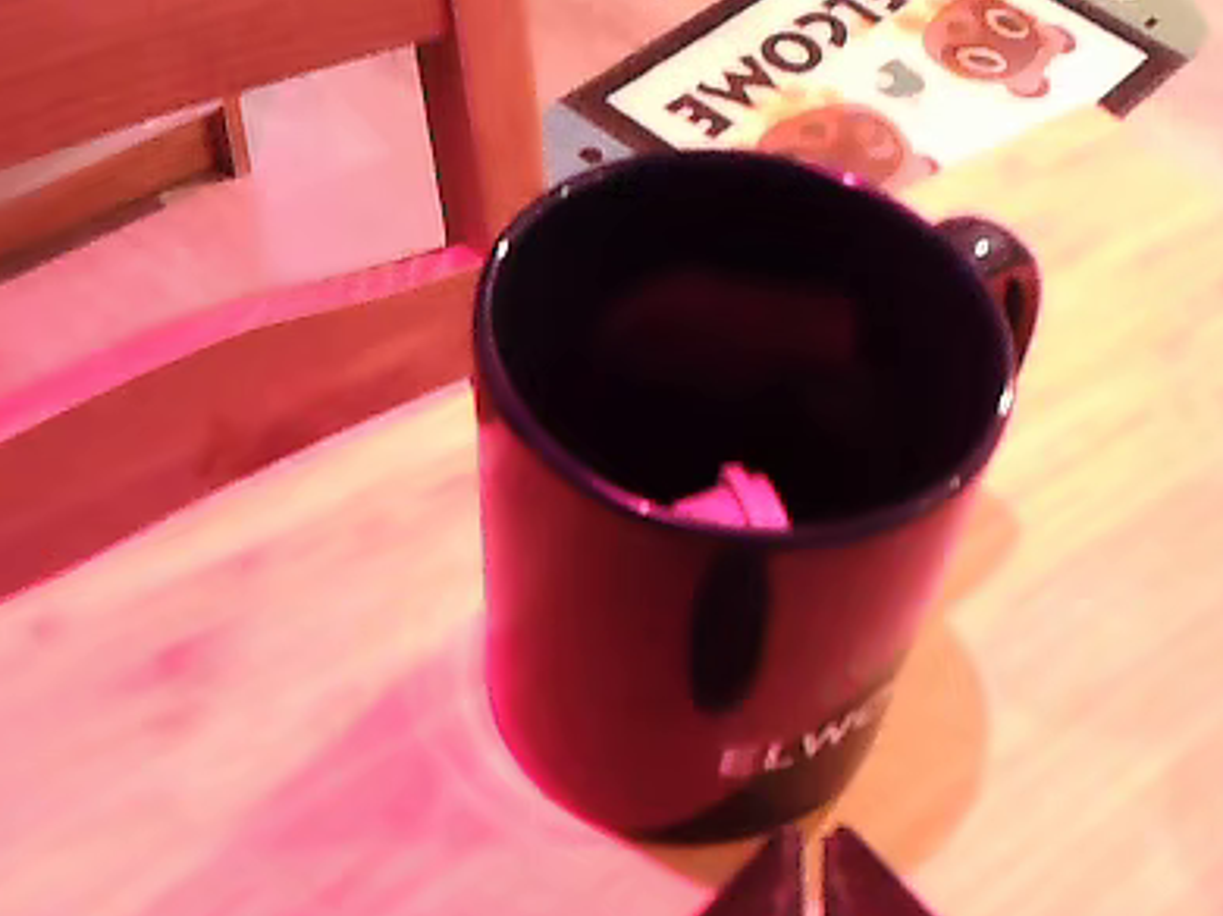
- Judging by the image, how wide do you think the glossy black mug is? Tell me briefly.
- Just about 0.071 m.
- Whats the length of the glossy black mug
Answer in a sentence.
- My estimate is 0.122 m.
